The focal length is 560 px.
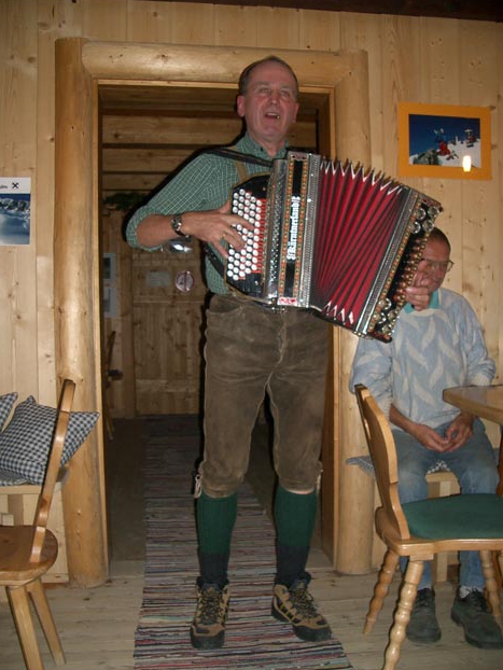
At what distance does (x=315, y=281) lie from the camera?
65.3 inches

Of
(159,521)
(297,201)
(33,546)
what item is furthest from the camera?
(159,521)

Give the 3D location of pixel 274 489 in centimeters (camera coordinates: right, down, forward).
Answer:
(14, 95, 345)

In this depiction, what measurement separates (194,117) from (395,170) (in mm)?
1965

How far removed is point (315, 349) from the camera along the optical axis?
177cm

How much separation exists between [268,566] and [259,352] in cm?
114

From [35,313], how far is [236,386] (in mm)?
968

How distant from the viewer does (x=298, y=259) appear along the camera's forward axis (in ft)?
5.32

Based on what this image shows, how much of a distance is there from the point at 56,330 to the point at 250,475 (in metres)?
2.18

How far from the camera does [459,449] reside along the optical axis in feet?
6.39

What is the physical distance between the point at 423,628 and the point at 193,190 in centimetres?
152

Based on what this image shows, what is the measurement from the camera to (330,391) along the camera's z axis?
236 centimetres

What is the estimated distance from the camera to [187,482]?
12.5 feet

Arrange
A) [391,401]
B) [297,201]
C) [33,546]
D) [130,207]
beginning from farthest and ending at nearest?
[130,207], [391,401], [297,201], [33,546]

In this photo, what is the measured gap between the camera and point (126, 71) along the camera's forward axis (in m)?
2.15

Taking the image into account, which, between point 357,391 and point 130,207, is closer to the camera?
point 357,391

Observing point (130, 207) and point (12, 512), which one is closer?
point (12, 512)

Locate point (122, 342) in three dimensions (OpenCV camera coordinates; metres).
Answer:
(-1.42, 0.08, 6.22)

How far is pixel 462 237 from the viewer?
2.36 m

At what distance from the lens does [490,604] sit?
185 centimetres

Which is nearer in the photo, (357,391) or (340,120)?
(357,391)

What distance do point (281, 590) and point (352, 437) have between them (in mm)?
661

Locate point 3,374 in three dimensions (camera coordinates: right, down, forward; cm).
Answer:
(-96, 15, 219)
